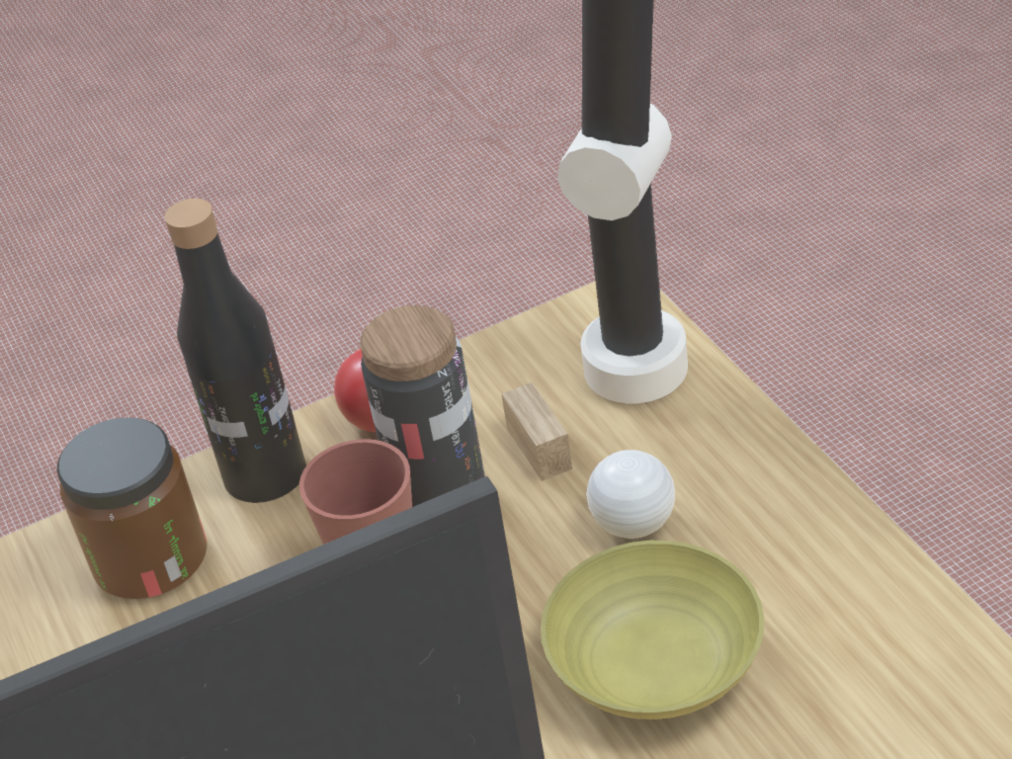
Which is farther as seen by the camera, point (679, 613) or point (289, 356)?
point (289, 356)

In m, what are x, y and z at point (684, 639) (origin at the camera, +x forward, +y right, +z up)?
(1.131, 0.111, -0.162)

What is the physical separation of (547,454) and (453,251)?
48.74 inches

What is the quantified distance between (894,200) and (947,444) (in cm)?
46.7

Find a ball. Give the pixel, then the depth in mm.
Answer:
(631, 494), 1166 mm

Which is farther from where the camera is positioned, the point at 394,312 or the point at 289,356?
the point at 289,356

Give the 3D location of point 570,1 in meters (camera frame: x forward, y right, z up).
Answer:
(2.904, 0.103, 0.603)

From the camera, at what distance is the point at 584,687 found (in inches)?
43.27

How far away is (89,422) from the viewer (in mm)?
2284

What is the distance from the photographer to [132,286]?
2.484 metres

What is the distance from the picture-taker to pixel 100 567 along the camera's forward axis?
1.199m

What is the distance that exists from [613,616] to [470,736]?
0.489 metres

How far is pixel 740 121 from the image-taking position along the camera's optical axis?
8.533 feet

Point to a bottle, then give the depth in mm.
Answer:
(232, 364), 1189 mm

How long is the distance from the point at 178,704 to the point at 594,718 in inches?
21.39

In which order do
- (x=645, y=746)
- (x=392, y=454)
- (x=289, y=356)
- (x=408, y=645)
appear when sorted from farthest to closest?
1. (x=289, y=356)
2. (x=392, y=454)
3. (x=645, y=746)
4. (x=408, y=645)

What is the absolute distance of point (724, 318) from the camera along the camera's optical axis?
2.285m

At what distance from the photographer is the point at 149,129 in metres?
2.773

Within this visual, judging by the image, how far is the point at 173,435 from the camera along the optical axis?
2.247 metres
